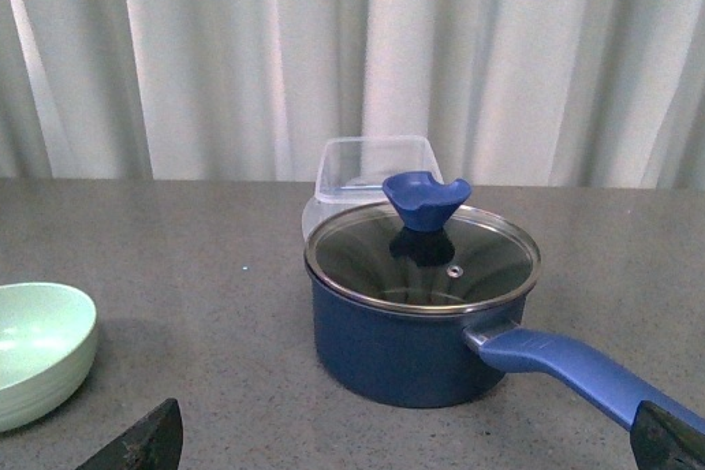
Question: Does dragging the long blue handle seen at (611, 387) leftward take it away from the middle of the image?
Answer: no

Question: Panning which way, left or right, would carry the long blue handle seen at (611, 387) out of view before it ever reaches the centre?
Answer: left

